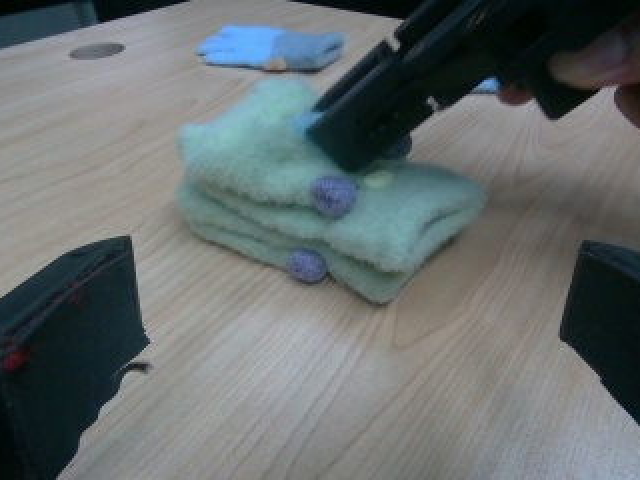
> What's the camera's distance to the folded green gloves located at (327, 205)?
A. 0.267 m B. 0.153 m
B. 0.153 m
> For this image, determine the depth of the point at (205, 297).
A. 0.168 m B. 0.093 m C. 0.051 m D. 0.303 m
A. 0.168 m
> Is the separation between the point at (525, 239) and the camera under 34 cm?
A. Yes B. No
A. Yes
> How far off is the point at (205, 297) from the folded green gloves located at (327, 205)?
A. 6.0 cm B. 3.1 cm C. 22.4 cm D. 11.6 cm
A. 6.0 cm
